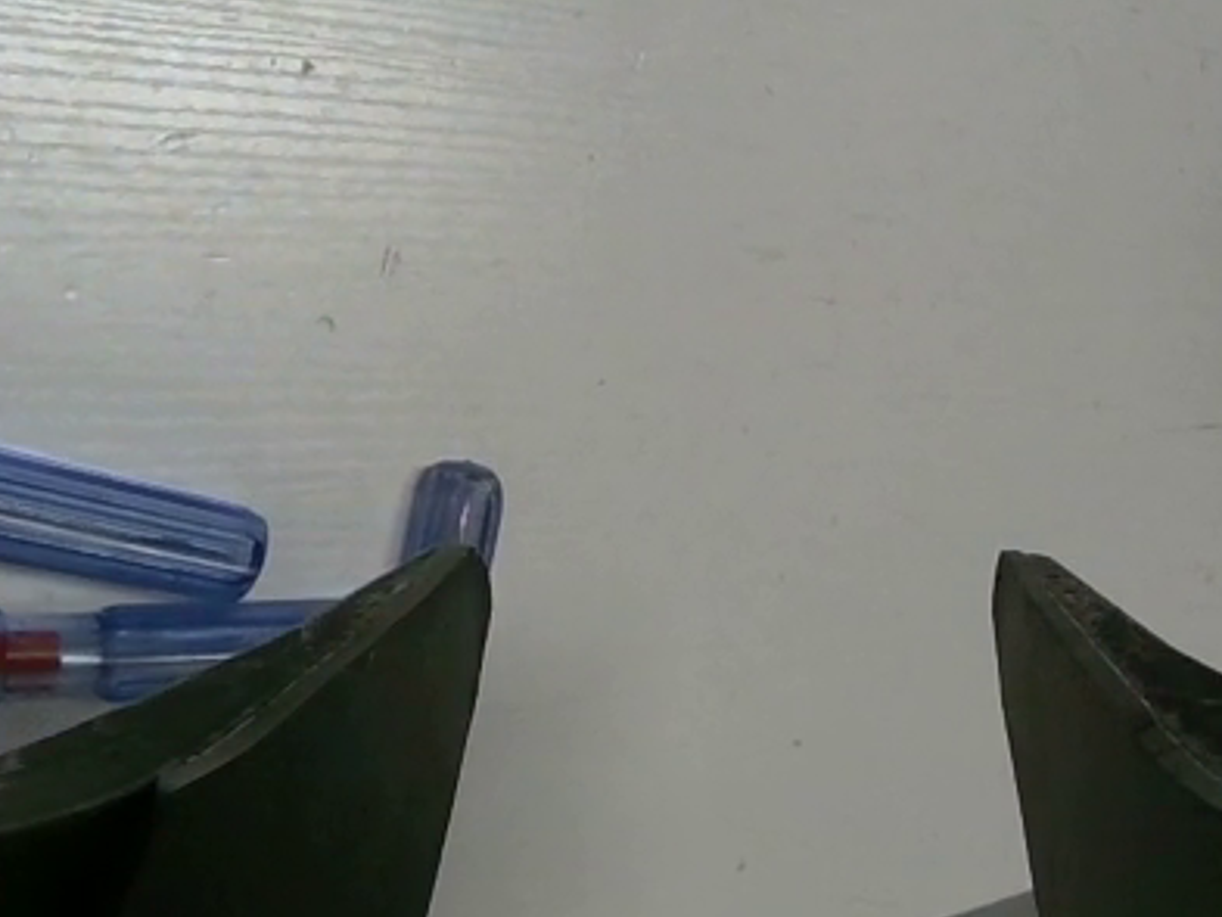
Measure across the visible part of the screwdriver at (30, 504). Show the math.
Real span ≈ 2.1 cm
Edge pixels: (18, 563), (41, 457)
Span in the image = sqrt((41 - 18)^2 + (563 - 457)^2) = 108 px
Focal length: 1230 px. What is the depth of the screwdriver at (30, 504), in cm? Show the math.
Distance = focal length * real span / span in the image = 1230 * 2.1 / 108 = 23.9 cm
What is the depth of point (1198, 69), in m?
0.428
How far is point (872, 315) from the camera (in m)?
0.357
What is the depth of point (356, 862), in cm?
10.7
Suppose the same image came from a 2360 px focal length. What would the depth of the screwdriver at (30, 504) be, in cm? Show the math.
Distance = focal length * real span / span in the image = 2360 * 2.1 / 108 = 45.9 cm
